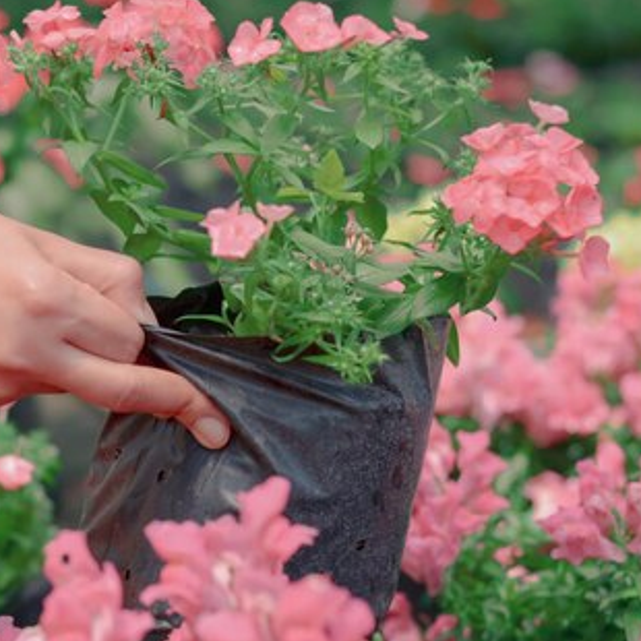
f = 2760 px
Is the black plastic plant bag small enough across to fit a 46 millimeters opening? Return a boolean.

False

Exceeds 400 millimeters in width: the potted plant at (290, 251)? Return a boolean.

False

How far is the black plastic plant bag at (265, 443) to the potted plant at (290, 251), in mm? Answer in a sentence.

A straight line from the black plastic plant bag at (265, 443) to the potted plant at (290, 251) would be 68 millimeters long.

